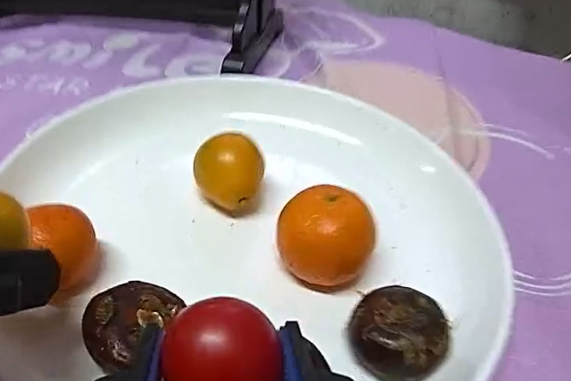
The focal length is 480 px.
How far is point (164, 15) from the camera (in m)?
0.403
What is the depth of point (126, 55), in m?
0.390
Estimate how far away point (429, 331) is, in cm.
16.8
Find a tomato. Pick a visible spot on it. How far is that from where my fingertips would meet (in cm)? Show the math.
Where the fingertips would meet: pixel (230, 349), depth ≈ 12.9 cm
Tomato: pixel (223, 358), depth ≈ 9.8 cm
Ahead = object depth − fingertip depth = 9.8 − 12.9 = -3.1 cm
Right of the fingertips ≈ -0.2 cm
Down from the fingertips ≈ -0.7 cm
Distance = √(ahead² + right² + down²) = √((-3.1)² + (-0.2)² + (-0.7)²) = 3.2 cm
